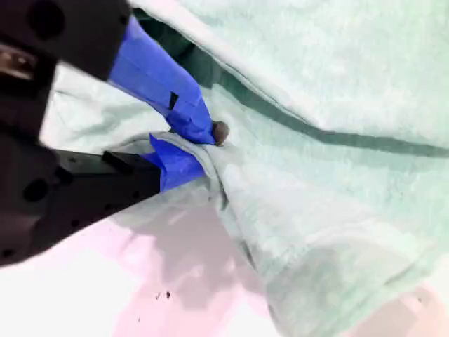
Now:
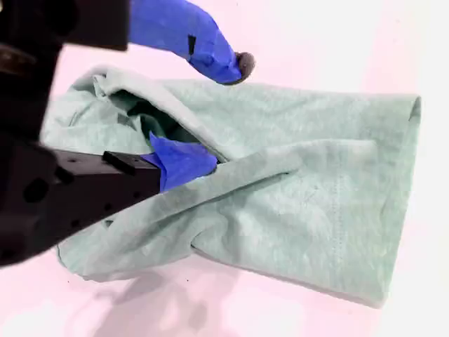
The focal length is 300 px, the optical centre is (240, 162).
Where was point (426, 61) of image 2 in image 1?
out of view
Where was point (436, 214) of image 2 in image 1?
out of view
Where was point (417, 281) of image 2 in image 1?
out of view
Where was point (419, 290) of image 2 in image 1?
out of view
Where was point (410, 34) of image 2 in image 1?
out of view
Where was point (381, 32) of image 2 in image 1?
out of view
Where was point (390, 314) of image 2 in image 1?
out of view
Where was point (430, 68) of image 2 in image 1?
out of view
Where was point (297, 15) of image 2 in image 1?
out of view
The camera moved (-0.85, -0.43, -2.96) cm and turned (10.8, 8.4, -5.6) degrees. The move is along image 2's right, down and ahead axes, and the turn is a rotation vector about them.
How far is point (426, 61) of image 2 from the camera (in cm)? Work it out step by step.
Same point in image 1: out of view, so can't triangulate
Depth: about 17.7 cm
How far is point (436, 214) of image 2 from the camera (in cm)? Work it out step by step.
Same point in image 1: out of view, so can't triangulate
Depth: about 15.1 cm
